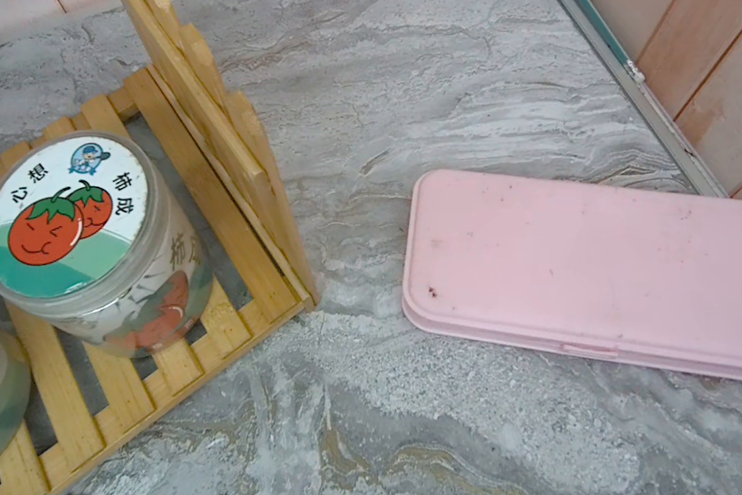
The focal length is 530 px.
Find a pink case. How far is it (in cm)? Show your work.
Pixel: (660, 280)
Edge pixels: (602, 358), (623, 188)
Apparent size = √((623 − 602)² + (358 − 188)²) = 171 px
Physical size ≈ 9.3 cm
Distance = focal length × physical size / apparent size = 530 × 9.3 / 171 = 28.8 cm
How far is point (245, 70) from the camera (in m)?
0.419
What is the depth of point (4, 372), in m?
0.281
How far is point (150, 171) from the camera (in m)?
0.248
